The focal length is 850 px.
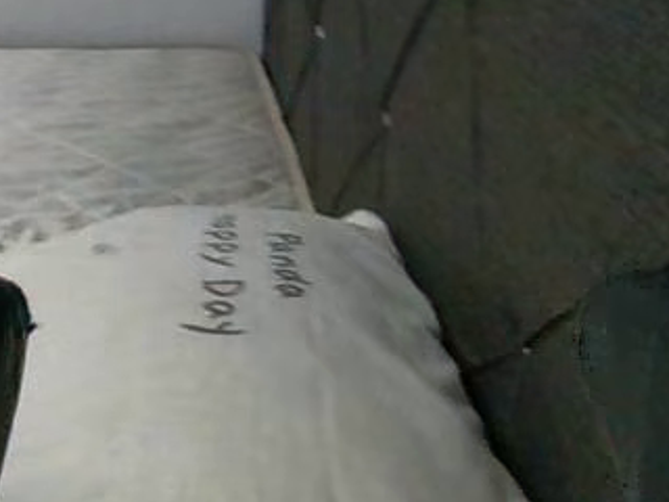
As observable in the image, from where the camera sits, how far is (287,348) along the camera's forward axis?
0.426 m

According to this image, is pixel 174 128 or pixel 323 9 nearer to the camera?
pixel 323 9

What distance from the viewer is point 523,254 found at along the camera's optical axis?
433mm

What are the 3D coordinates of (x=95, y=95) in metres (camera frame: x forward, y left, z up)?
(1.103, 0.318, 0.207)

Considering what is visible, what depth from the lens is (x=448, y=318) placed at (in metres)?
0.534

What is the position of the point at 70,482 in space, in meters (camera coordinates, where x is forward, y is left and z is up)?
(0.357, 0.114, -0.100)

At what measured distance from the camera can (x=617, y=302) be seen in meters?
0.100

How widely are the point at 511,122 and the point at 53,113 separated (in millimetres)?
750

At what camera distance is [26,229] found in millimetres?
815

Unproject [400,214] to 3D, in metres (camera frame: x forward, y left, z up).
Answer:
(0.623, -0.046, 0.026)

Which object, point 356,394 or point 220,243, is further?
point 220,243

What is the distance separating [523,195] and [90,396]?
9.15 inches

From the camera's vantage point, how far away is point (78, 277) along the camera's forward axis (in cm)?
50.9

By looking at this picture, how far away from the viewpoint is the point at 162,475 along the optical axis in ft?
1.147

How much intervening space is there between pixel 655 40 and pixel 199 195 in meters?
0.633

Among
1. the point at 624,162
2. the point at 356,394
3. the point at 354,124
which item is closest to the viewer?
the point at 624,162

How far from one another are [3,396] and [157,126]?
979 millimetres

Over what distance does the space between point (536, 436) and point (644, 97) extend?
171 millimetres

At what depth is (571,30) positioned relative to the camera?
387mm

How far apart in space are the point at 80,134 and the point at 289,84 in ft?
0.866

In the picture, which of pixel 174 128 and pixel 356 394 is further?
pixel 174 128

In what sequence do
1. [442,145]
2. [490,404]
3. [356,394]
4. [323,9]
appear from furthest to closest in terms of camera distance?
[323,9] > [442,145] > [490,404] > [356,394]

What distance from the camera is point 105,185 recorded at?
0.903 m
